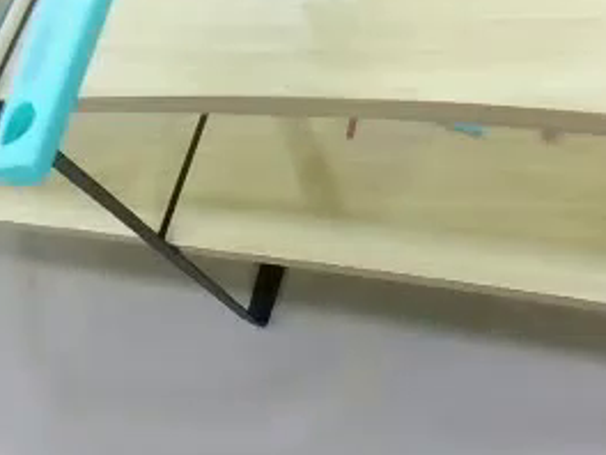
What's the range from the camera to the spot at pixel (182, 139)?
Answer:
The spot at pixel (182, 139) appears at a camera distance of 0.601m.
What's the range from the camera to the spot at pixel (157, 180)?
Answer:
The spot at pixel (157, 180) appears at a camera distance of 0.592m.
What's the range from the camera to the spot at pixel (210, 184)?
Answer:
The spot at pixel (210, 184) appears at a camera distance of 0.568m.
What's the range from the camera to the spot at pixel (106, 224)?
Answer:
The spot at pixel (106, 224) appears at a camera distance of 0.589m.
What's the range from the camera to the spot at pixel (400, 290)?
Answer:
The spot at pixel (400, 290) appears at a camera distance of 0.658m.
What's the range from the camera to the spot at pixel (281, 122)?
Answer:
The spot at pixel (281, 122) appears at a camera distance of 0.566m.
